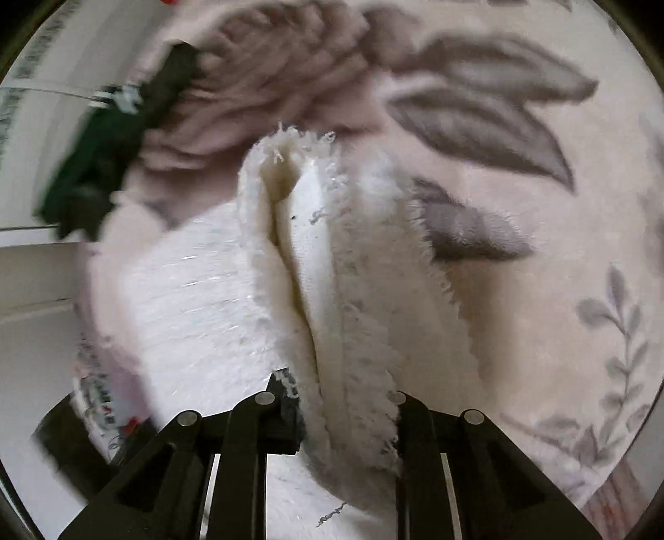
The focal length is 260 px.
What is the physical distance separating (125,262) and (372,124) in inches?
19.45

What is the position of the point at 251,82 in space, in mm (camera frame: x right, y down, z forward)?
(-112, -268, 276)

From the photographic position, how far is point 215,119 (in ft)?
0.993

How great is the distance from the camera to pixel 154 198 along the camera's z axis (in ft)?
1.141

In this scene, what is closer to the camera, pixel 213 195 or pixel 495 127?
pixel 495 127

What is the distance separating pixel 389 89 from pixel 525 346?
0.297m

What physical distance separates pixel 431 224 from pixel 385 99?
0.137 meters

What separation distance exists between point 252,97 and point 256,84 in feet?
0.069

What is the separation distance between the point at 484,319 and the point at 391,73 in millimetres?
268

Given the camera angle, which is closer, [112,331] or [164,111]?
[164,111]

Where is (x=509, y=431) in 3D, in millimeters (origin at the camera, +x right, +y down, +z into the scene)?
(208, 184, 197)

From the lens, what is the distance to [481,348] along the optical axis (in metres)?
0.210

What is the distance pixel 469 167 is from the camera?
203 millimetres

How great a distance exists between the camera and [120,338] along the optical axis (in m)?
0.406

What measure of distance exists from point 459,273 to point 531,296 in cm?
8.3

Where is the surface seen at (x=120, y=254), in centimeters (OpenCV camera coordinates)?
(-43.9, -3.8, 39.5)

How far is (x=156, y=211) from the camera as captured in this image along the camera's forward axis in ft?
1.137

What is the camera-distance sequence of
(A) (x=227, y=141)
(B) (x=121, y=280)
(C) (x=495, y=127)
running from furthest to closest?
(B) (x=121, y=280)
(A) (x=227, y=141)
(C) (x=495, y=127)

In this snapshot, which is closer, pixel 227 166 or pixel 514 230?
pixel 514 230

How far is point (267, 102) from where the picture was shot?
26.9cm

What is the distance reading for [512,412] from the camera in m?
0.198

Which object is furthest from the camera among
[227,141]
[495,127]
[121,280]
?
[121,280]

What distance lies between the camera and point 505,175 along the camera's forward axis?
19.2 cm
